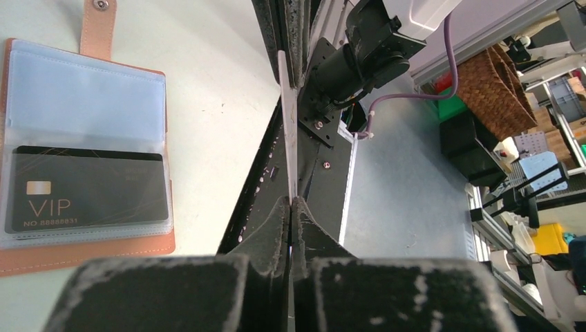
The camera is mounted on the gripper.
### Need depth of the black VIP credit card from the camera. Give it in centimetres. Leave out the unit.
19

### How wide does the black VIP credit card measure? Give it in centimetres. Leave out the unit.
5

